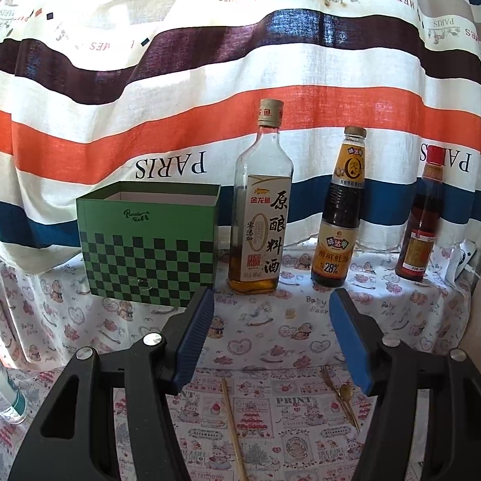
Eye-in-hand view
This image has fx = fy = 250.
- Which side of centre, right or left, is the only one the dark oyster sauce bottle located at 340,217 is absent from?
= left
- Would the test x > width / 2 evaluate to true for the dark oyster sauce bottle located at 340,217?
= yes
